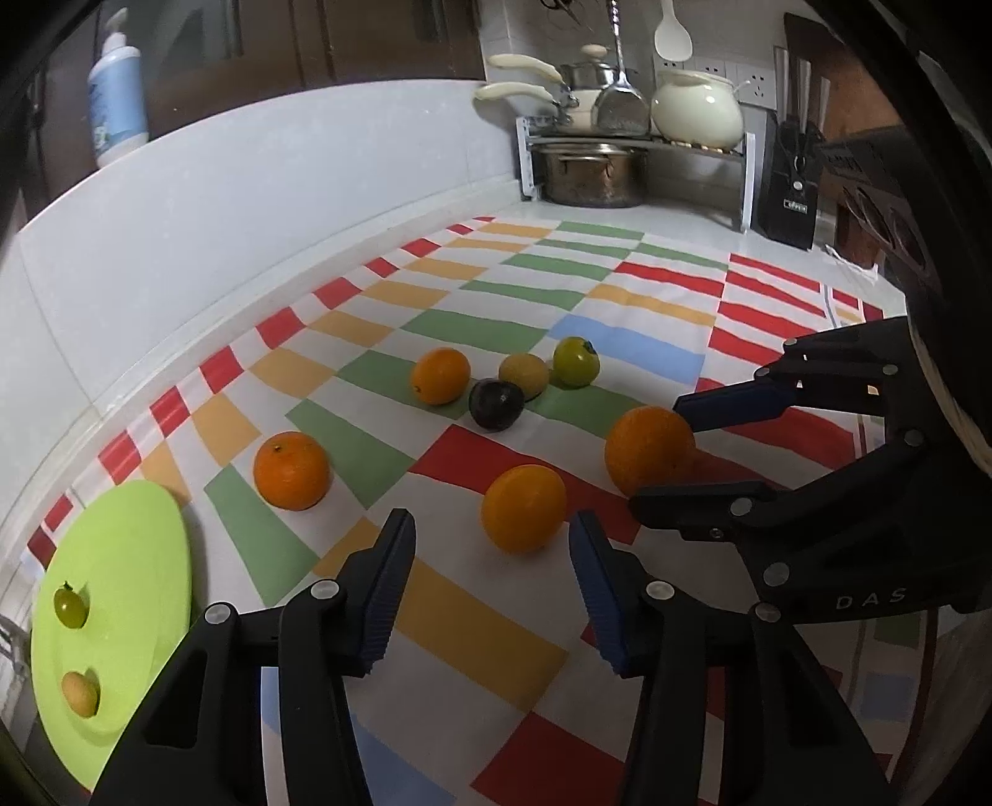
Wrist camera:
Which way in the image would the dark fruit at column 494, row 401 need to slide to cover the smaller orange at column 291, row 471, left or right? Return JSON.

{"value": "left"}

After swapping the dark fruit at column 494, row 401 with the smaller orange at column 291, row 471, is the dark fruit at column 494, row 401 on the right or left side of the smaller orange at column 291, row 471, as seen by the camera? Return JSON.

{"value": "left"}

